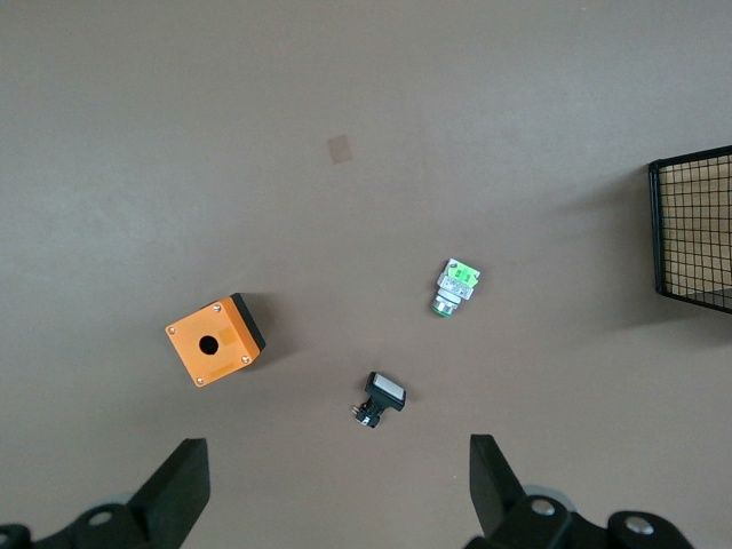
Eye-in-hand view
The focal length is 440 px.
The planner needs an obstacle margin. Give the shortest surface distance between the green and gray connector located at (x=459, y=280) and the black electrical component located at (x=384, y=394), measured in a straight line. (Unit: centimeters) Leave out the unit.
10.1
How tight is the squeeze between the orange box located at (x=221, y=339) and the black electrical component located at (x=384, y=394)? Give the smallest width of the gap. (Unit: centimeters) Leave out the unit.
12.7
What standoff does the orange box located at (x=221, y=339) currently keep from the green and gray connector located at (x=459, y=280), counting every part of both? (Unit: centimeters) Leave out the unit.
20.2
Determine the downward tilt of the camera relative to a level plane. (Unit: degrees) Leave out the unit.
82
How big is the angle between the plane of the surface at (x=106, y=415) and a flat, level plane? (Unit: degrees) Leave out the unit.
0
